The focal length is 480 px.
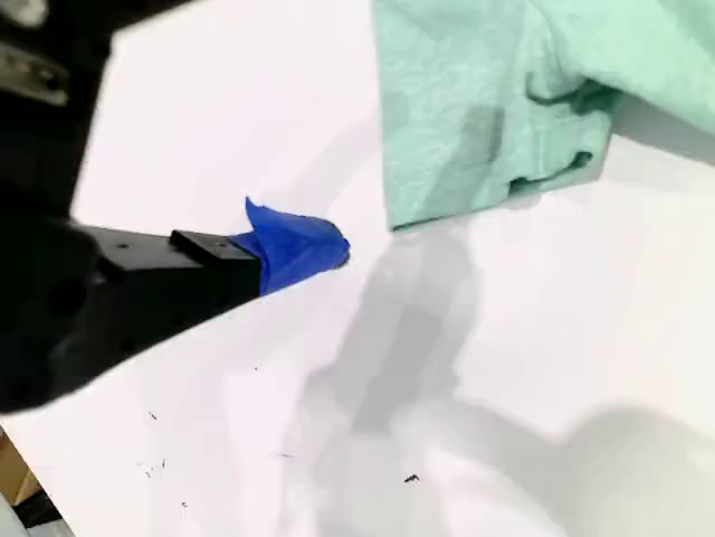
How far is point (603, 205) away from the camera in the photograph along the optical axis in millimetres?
136

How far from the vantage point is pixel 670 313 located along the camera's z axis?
0.119 metres

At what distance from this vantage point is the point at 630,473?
0.118 m

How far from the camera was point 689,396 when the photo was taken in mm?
113

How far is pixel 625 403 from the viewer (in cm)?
12.1

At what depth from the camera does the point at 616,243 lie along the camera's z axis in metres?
0.131

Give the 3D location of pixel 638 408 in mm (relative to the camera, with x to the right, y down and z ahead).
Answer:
(62, 40, 119)

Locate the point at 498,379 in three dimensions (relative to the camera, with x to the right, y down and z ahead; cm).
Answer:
(3.5, 4.0, 14.4)

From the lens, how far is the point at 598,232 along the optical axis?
13.5 centimetres

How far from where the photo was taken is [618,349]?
0.124 metres

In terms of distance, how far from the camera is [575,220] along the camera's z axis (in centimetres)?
14.0
